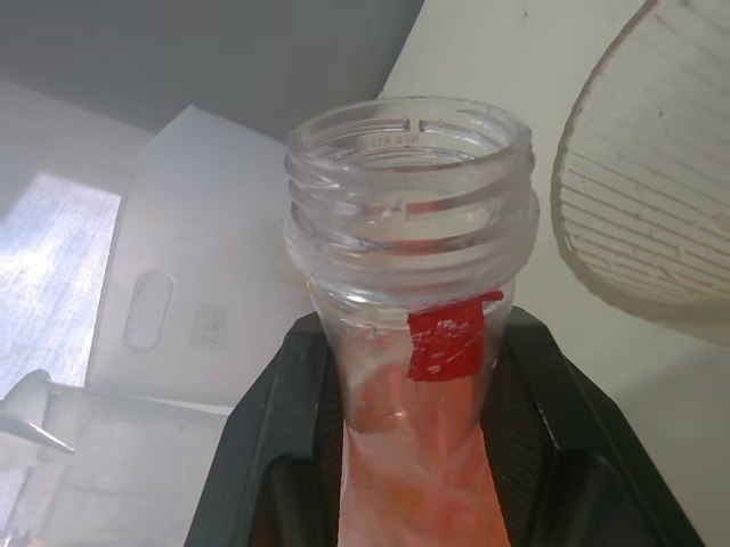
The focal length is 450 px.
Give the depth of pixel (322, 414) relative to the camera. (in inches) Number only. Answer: 2.5
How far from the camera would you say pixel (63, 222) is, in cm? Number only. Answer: 57.5
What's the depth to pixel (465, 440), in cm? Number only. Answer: 7.7
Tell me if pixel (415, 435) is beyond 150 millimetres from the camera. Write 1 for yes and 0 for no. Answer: 0
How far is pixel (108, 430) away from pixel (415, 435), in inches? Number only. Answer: 12.5
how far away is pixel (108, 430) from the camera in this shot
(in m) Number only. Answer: 0.315
